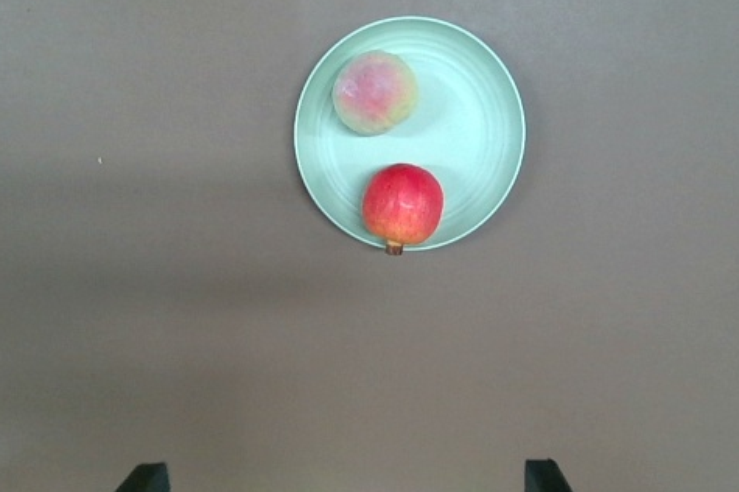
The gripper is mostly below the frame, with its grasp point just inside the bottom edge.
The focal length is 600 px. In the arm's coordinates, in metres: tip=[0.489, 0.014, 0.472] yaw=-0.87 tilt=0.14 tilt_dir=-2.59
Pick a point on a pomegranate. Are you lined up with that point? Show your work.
Pomegranate: pixel (403, 198)
Spot straight below the gripper: (381, 204)
Offset right in the picture: about 0.022 m
Offset up in the picture: about 0.005 m
Picture right, in the arm's axes = (cos(yaw), sin(yaw)) = (cos(-0.87), sin(-0.87)) = (0.645, -0.764)
Picture up, in the arm's axes = (-sin(yaw), cos(yaw)) = (0.764, 0.645)
Move = offset right * picture right + offset up * picture up = 0.022 * (0.645, -0.764) + 0.005 * (0.764, 0.645) = (0.018, -0.014) m
New position = tip + move = (0.489, 0.014) + (0.018, -0.014) = (0.507, 0.000) m
Distance to move = sqrt(0.018^2 + (-0.014)^2) = 0.023 m
Lined up (within 0.02 m)? 0.023 >= 0.02, so no
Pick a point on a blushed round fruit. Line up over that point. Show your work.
Blushed round fruit: pixel (375, 92)
Spot straight below the gripper: (381, 204)
Offset right in the picture: about -0.003 m
Offset up in the picture: about 0.100 m
Picture right, in the arm's axes = (cos(yaw), sin(yaw)) = (cos(-0.87), sin(-0.87)) = (0.645, -0.764)
Picture up, in the arm's axes = (-sin(yaw), cos(yaw)) = (0.764, 0.645)
Move = offset right * picture right + offset up * picture up = -0.003 * (0.645, -0.764) + 0.100 * (0.764, 0.645) = (0.074, 0.067) m
New position = tip + move = (0.489, 0.014) + (0.074, 0.067) = (0.563, 0.081) m
Distance to move = sqrt(0.074^2 + 0.067^2) = 0.100 m
Lined up to begin with (within 0.02 m)? 0.100 >= 0.02, so no
